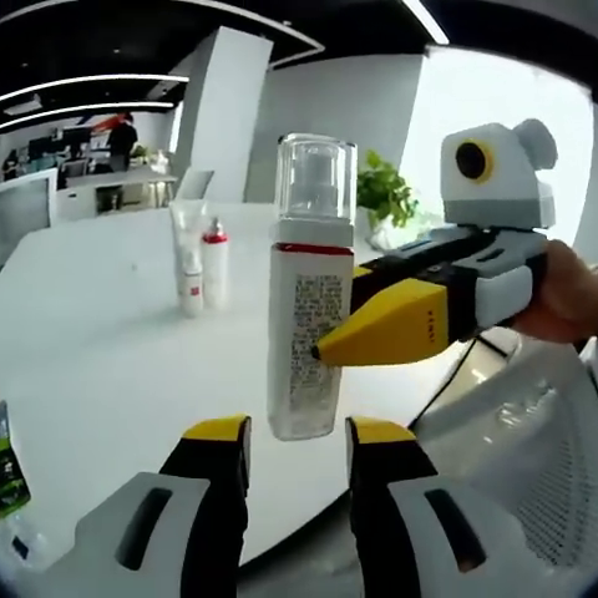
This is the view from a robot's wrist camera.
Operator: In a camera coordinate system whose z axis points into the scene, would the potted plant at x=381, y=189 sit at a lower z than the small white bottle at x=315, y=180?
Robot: No.
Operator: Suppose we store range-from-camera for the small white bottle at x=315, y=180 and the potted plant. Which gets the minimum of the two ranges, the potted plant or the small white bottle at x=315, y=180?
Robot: The small white bottle.
